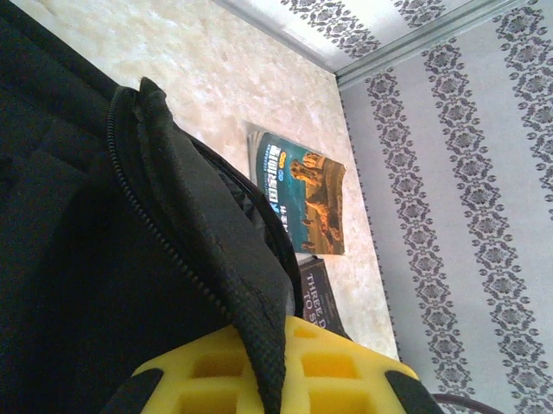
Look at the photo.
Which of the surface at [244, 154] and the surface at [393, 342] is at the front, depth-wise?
the surface at [244, 154]
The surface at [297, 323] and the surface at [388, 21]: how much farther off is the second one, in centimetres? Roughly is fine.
around 58 cm
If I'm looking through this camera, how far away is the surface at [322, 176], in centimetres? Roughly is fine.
around 56 cm
